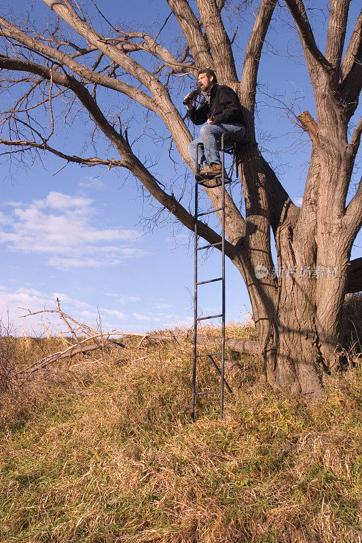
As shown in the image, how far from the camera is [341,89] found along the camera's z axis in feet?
23.5

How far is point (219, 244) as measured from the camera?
257 inches

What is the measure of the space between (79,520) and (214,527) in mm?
1346

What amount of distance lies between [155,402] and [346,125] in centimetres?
448

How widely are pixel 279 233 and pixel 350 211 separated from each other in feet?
3.79

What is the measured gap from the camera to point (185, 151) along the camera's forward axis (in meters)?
7.53

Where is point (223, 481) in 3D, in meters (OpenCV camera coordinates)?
(0.43, 2.12, 5.05)

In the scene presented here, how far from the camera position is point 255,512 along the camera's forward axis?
4.64m

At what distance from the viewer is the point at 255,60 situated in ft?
25.0

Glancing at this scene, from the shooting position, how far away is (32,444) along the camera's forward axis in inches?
261

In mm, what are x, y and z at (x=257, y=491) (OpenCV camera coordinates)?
(750, 2147, 4906)

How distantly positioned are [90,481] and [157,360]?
7.65 feet

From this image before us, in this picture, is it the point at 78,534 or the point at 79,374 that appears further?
the point at 79,374

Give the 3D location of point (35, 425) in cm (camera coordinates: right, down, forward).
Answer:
(-210, 223, 724)

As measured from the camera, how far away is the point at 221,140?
6906mm

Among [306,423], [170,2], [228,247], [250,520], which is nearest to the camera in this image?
[250,520]

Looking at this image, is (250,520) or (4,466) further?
(4,466)

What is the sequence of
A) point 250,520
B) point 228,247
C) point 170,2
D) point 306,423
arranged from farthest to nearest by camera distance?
1. point 170,2
2. point 228,247
3. point 306,423
4. point 250,520

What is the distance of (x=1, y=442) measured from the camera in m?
6.98

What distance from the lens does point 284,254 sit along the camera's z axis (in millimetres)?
7234

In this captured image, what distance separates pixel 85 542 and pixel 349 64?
6867mm

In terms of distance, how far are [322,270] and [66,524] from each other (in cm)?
435

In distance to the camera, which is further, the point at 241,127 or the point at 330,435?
the point at 241,127
